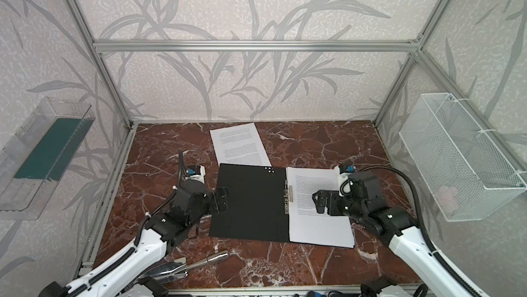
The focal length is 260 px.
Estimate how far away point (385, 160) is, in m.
1.109
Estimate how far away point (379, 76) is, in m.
1.105
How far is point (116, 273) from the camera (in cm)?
47.1
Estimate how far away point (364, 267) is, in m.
0.835
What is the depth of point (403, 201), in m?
0.981
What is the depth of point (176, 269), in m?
0.826
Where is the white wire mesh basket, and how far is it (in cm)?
(466, 184), 77.2 cm
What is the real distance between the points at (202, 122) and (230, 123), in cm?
13.1
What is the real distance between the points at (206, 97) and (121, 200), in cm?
55.0
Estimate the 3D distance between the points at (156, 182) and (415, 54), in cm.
109.9
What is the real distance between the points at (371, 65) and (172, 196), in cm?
92.7
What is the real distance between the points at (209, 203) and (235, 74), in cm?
57.9
